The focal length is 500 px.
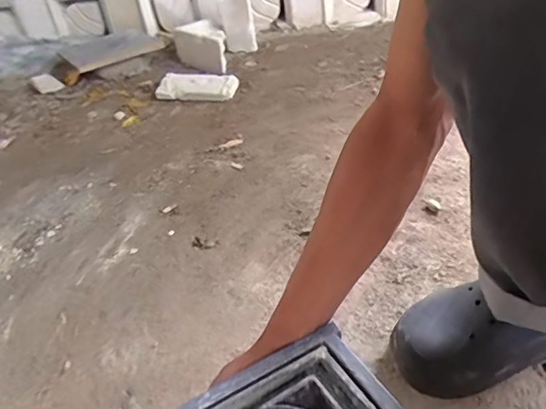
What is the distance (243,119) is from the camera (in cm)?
120.1

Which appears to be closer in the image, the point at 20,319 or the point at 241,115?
the point at 20,319

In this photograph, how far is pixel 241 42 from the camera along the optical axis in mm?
1537

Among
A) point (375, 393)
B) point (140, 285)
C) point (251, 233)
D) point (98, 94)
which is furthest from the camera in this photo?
point (98, 94)

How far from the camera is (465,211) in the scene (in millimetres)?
804

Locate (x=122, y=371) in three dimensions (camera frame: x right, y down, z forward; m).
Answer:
(-0.186, 0.208, 0.622)

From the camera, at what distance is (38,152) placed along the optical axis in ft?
3.906

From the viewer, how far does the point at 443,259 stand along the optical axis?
72.2 centimetres

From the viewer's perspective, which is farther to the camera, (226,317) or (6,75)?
(6,75)

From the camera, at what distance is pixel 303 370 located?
447 mm

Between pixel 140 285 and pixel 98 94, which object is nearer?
pixel 140 285

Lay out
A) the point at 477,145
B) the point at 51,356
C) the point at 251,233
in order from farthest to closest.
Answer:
the point at 251,233
the point at 51,356
the point at 477,145

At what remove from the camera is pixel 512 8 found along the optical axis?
228 millimetres

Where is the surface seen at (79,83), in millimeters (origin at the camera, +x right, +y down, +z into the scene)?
(-575, -361, 1497)

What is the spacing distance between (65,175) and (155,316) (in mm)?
503

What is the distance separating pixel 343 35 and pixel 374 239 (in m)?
1.227

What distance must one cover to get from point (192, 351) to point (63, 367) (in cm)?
16.7

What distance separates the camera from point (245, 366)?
1.503 ft

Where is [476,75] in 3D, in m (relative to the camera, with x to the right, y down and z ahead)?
(0.112, -0.071, 0.269)

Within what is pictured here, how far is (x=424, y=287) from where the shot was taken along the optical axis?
690 mm

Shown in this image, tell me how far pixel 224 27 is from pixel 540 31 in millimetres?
1401

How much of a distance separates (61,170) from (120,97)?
389 millimetres

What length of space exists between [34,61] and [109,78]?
1.233 ft
